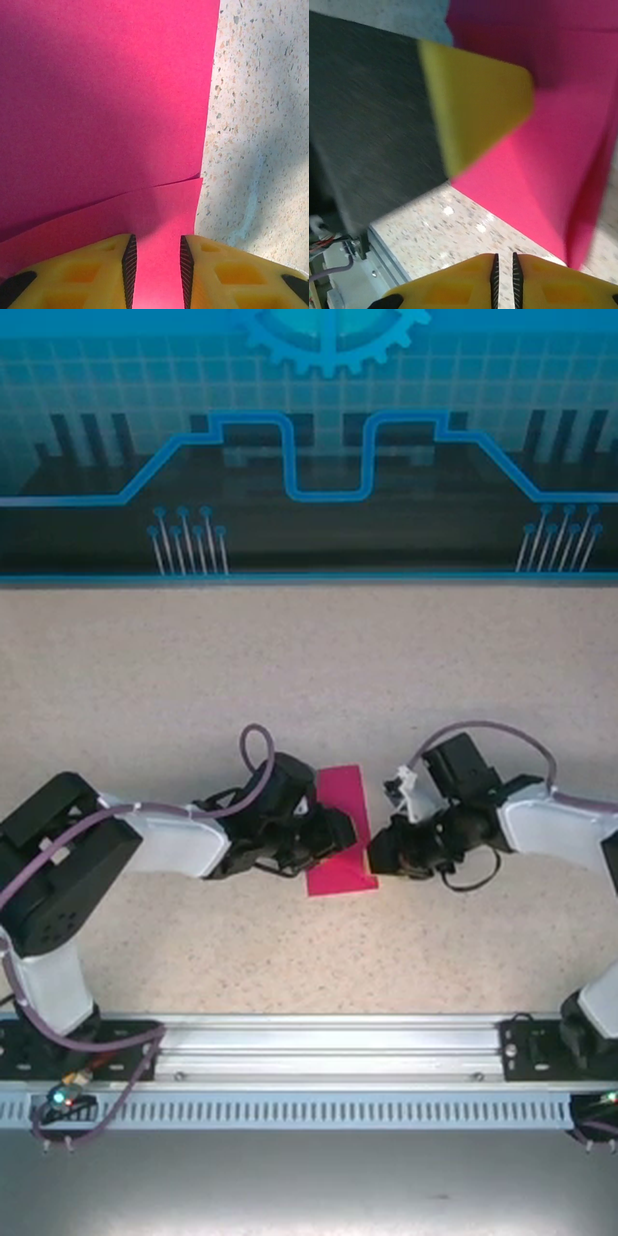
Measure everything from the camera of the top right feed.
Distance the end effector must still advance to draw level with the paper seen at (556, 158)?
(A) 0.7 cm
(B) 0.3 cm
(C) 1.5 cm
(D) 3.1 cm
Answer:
D
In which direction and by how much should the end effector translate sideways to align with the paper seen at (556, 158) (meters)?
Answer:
right by 0.020 m
